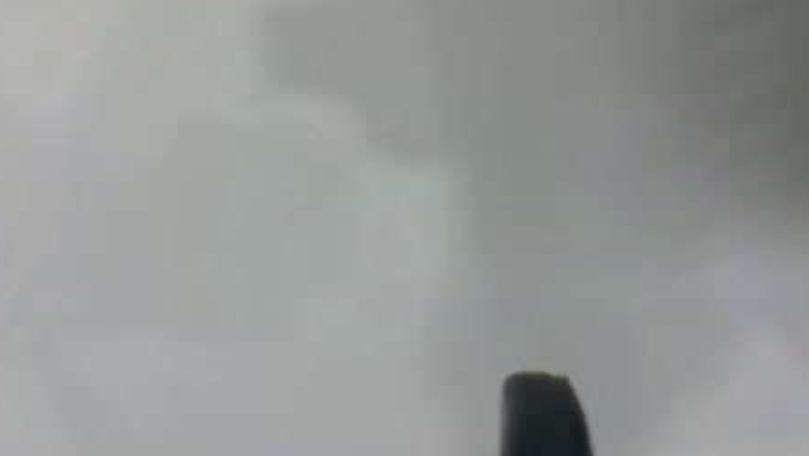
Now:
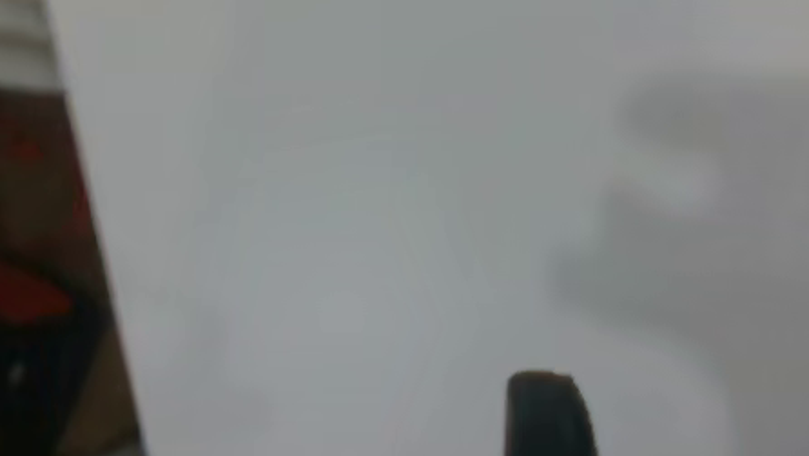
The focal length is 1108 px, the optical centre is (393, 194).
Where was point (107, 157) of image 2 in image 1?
out of view
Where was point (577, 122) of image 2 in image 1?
out of view
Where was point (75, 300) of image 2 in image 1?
out of view
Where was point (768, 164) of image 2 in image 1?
[292, 175]
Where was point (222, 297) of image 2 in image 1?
out of view
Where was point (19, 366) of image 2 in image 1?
out of view
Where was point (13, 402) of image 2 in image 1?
out of view
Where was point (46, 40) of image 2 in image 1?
out of view
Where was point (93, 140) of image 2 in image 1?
out of view
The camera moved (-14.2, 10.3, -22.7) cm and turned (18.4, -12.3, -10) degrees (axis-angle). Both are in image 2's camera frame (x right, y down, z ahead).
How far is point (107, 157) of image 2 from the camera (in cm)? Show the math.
Match in image 1: out of view, so can't triangulate
Estimated depth ≈ 63.9 cm
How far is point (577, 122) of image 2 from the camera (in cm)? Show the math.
Match in image 1: out of view, so can't triangulate
Estimated depth ≈ 54.0 cm
